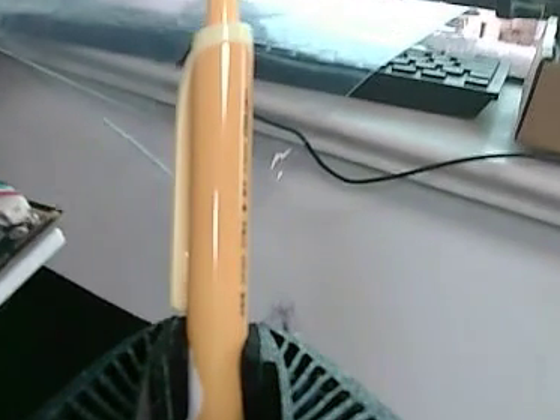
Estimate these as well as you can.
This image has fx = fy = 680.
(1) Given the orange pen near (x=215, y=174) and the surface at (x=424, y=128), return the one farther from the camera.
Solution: surface at (x=424, y=128)
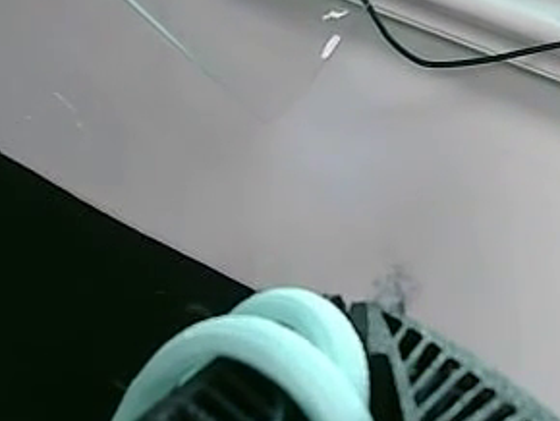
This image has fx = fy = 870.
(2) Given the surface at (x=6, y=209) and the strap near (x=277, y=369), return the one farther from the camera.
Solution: surface at (x=6, y=209)
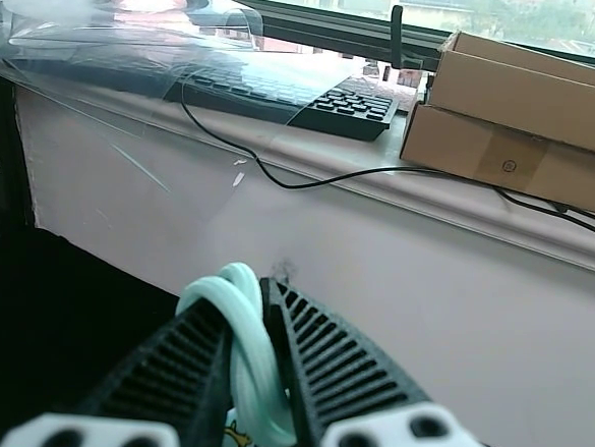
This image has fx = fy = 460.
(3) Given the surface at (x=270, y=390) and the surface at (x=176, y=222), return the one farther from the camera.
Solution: surface at (x=176, y=222)
